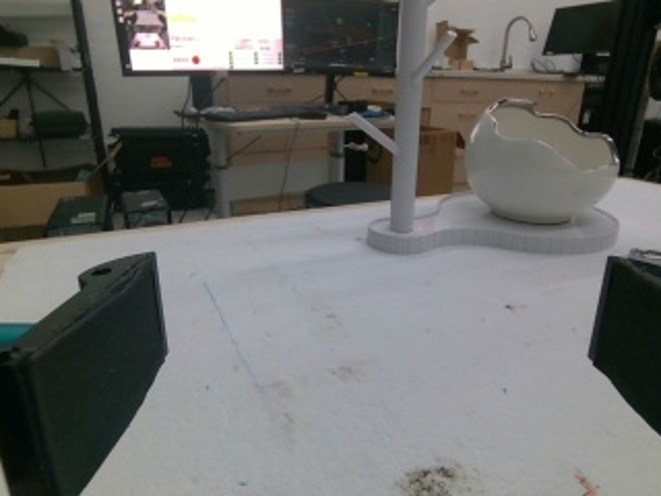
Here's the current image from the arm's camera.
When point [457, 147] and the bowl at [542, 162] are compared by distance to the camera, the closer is the bowl at [542, 162].
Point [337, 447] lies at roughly 17.9 cm from the camera.
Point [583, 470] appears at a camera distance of 16.9 cm.
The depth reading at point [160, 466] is 17.0 cm.
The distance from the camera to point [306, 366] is 22.9 cm.
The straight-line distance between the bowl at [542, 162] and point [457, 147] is 220.7 cm.
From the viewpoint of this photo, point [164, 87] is 286.9 cm away.
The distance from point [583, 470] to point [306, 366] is 12.6 cm.
